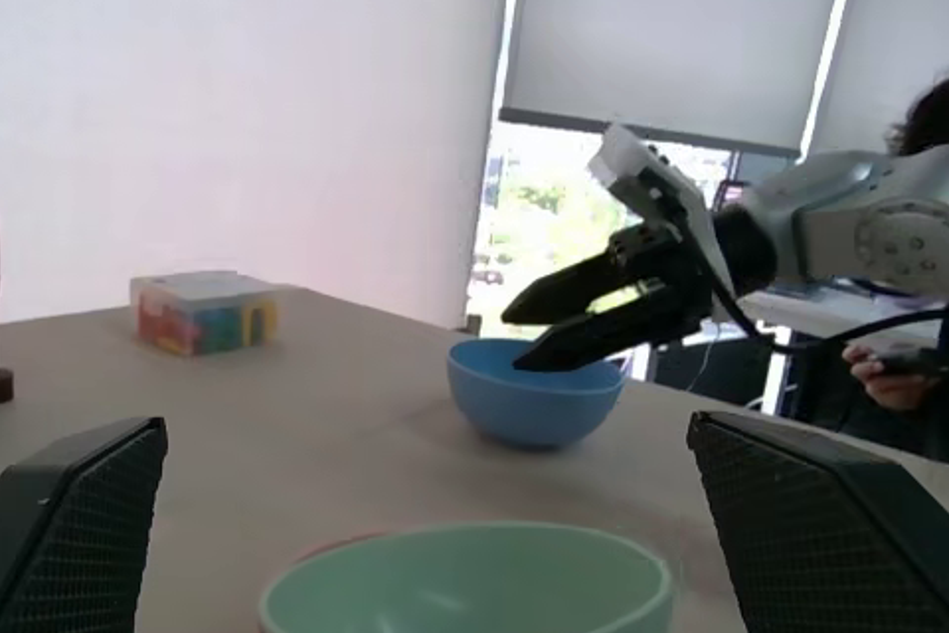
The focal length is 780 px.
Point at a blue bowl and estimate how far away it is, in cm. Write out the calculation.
Position in the image: (479, 374)
Opposite edges: (450, 376), (607, 415)
Size in the image = sqrt((607 - 450)**2 + (415 - 376)**2) = 162 px
Actual size ~ 11.2 cm
Distance = focal length * actual size / size in the image = 780 * 11.2 / 162 = 53.9 cm
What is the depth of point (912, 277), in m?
0.391
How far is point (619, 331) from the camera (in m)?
0.415
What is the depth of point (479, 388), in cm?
55.0
